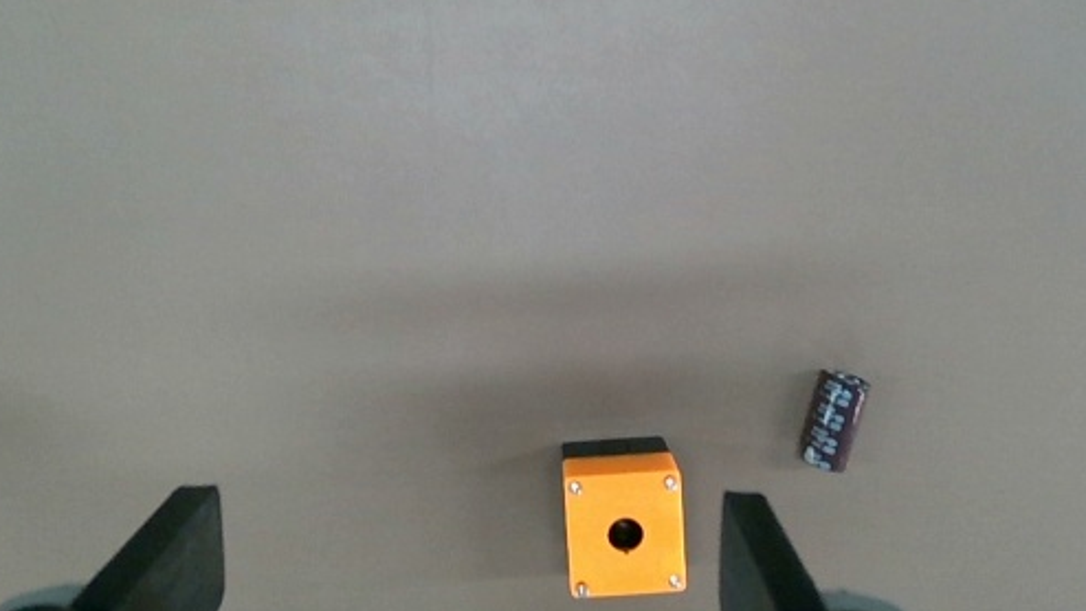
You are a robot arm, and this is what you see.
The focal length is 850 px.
The orange box is approximately 7.4 centimeters in width.
